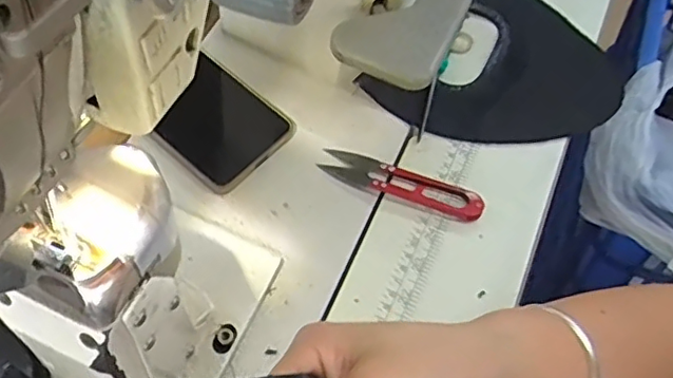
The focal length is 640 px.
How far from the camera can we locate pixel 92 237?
0.761 feet

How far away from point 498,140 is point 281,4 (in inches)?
14.87

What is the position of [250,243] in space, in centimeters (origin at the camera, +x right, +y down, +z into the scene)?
(-5.7, 3.6, 42.1)

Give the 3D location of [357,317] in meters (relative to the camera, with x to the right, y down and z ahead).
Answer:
(0.013, 0.083, 0.411)

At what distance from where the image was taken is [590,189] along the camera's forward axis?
0.613m

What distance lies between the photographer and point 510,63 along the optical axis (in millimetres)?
517

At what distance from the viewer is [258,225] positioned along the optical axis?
17.04 inches

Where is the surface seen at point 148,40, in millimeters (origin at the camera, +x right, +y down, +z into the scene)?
(-42, -33, 142)

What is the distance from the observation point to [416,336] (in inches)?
11.17

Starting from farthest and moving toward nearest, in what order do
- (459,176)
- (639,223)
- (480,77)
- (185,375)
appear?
(639,223), (480,77), (459,176), (185,375)

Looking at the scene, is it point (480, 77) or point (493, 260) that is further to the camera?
point (480, 77)

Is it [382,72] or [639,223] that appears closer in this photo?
[382,72]

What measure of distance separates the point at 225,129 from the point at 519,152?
1.006 ft

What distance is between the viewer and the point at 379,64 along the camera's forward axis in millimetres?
400

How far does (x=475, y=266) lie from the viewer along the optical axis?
0.424 m

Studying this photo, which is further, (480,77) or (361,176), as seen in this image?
(480,77)

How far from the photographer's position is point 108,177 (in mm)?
241

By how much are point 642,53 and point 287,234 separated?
49.4 centimetres

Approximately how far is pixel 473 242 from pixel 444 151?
76 millimetres

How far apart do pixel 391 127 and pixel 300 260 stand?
129mm

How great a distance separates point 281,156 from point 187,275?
0.110 meters

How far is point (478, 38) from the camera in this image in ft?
1.739

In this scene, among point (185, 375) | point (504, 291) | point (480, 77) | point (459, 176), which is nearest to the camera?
point (185, 375)
